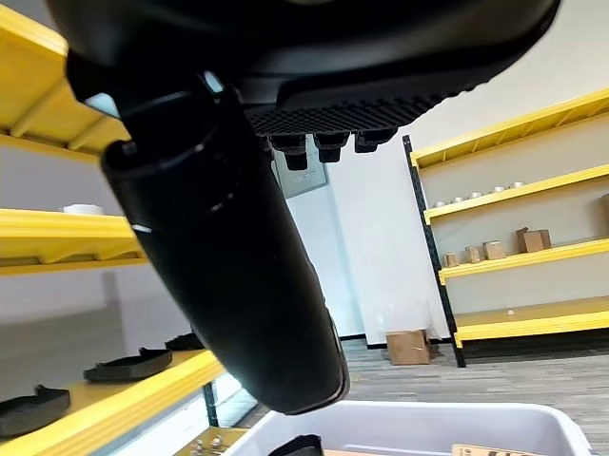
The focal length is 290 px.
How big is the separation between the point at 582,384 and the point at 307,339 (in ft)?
5.96

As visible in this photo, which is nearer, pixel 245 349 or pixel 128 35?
pixel 128 35

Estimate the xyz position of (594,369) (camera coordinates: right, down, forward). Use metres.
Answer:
(1.365, 0.630, 1.315)

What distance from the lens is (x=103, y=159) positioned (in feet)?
0.17

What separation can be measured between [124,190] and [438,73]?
2.32 inches

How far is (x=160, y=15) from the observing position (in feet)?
0.14

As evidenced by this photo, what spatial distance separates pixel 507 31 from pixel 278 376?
0.08m

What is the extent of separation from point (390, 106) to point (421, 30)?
0.02 meters

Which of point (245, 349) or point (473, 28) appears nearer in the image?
point (473, 28)

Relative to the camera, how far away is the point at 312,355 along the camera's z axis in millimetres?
72

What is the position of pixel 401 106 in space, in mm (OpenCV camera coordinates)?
(21, -28, 63)

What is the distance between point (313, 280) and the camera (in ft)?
0.23

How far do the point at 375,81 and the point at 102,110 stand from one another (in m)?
0.05

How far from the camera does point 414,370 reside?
1.80m

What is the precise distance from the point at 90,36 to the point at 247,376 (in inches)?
2.94

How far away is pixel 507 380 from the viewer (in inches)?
56.73

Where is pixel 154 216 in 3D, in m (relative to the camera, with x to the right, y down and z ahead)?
(-0.026, -0.003, 0.051)

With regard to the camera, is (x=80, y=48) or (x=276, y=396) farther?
(x=276, y=396)

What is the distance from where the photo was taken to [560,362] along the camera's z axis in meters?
1.44

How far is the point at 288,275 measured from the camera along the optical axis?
6.2 cm

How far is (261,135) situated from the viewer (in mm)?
79
